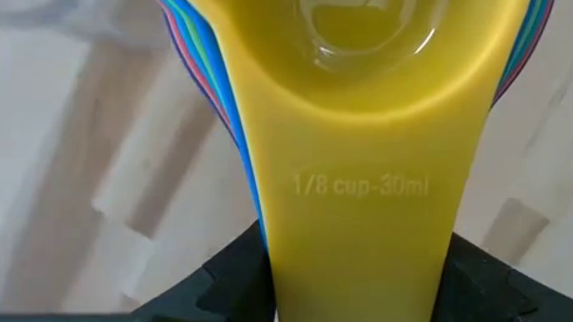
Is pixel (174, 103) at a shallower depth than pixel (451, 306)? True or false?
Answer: False.
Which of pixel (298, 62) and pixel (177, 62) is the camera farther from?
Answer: Pixel (177, 62).
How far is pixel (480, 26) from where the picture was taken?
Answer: 6.5 cm.
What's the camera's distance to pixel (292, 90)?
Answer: 7.0 cm.
